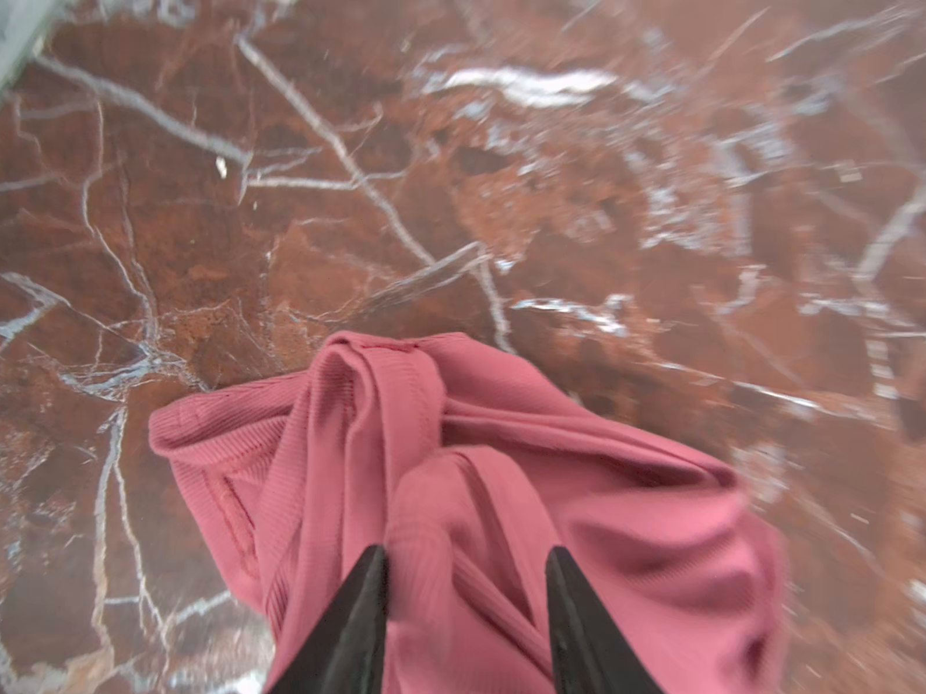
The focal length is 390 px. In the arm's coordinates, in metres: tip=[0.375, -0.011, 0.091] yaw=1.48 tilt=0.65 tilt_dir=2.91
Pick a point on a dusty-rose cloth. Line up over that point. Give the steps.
Dusty-rose cloth: at (422, 447)
Spot straight below the gripper: (448, 505)
Offset right in the image ≈ -0.011 m
Offset up in the image ≈ 0.025 m
Image right, in the arm's axes = (cos(yaw), sin(yaw)) = (cos(1.48), sin(1.48)) = (0.091, 0.996)
Image up, in the arm's axes = (-sin(yaw), cos(yaw)) = (-0.996, 0.091)
Move = offset right × image right + offset up × image up = -0.011 × (0.091, 0.996) + 0.025 × (-0.996, 0.091) = (-0.026, -0.009) m
Goal = tip + move = (0.375, -0.011) + (-0.026, -0.009) = (0.349, -0.020) m
Length of the move = √((-0.026)² + (-0.009)²) = 0.028 m
Lined up already (within 0.02 m)? 0.028 ≥ 0.02, so no
